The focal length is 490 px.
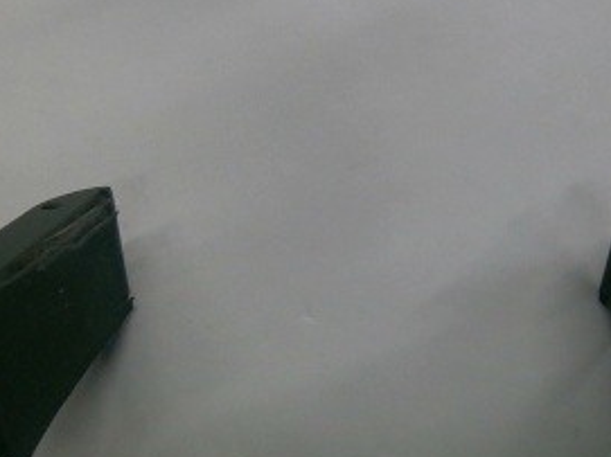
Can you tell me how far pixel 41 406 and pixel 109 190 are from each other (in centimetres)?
3.5

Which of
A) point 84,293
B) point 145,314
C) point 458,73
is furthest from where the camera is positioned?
point 458,73

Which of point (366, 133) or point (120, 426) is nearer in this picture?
point (120, 426)

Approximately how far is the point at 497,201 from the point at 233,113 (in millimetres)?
62

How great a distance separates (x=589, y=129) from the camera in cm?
10.9

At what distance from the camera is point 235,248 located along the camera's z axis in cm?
10.0

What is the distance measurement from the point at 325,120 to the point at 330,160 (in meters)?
0.01

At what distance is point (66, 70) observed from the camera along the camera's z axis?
0.390ft

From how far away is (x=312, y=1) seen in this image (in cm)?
12.6

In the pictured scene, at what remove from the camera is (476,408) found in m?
0.09

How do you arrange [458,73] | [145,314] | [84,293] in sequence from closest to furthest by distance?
[84,293]
[145,314]
[458,73]

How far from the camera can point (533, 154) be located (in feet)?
0.35

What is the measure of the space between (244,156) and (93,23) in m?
0.06

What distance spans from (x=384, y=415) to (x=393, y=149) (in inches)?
2.18

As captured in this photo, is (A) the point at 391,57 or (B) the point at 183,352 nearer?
(B) the point at 183,352

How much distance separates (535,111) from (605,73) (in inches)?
0.90

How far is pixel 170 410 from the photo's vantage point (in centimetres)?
8.9

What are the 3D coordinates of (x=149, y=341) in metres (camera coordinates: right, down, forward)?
(-0.029, 0.021, 0.093)

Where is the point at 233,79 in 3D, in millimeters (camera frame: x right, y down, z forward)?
(-17, -35, 116)

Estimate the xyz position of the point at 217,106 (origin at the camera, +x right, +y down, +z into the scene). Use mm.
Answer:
(-20, -28, 114)

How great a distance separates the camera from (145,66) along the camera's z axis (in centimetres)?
11.9

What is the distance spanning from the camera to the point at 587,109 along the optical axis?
0.11 metres

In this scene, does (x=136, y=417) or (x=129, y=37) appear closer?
(x=136, y=417)
